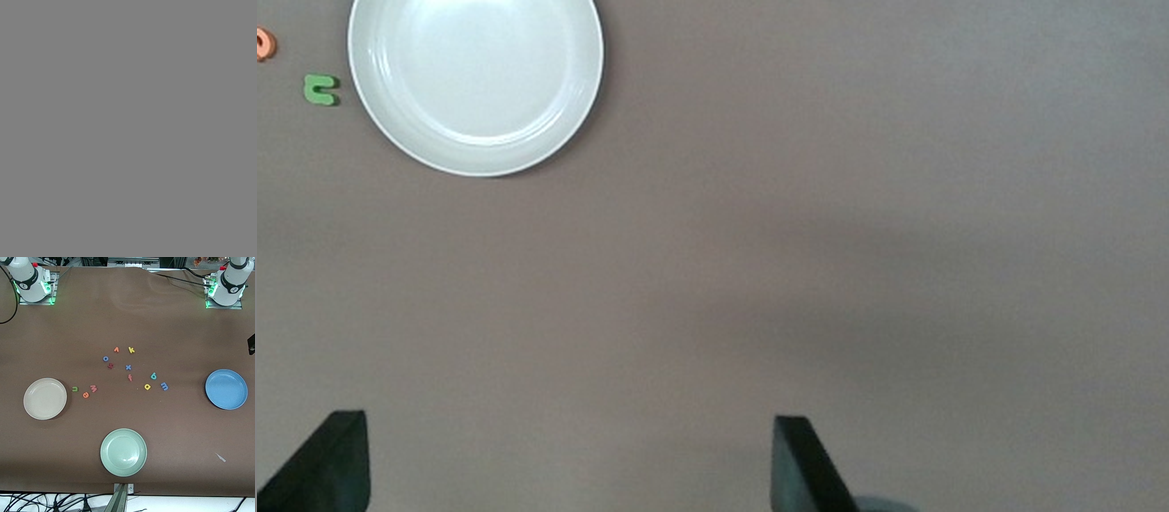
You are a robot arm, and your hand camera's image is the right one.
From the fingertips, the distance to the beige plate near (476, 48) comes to 44 centimetres.
